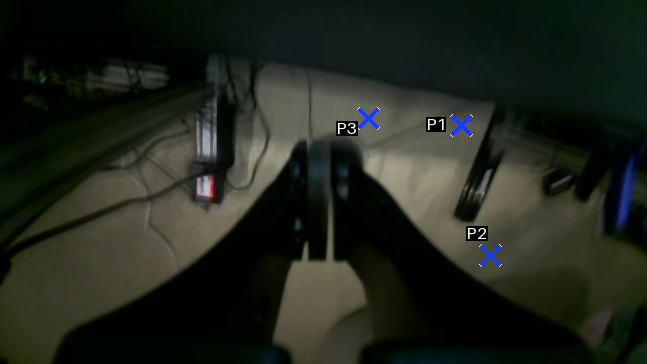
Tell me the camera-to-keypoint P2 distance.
0.551m
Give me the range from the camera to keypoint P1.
0.462m
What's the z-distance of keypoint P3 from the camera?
0.443m
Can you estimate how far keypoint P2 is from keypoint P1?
0.277m
